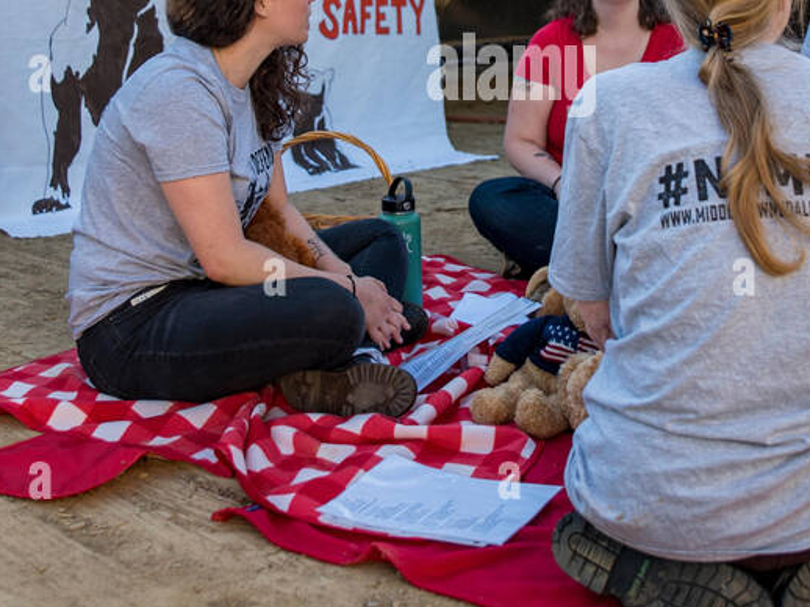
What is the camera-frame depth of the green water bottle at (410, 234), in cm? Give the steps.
Edges: (392, 180), (422, 307)
Real size parallel to the image plane: about 39.8 cm
Size in the image = sqrt((422 - 392)^2 + (307 - 180)^2) = 130 px
Focal length: about 1190 px
Distance = focal length * real size / size in the image = 1190 * 39.8 / 130 = 364.3 cm
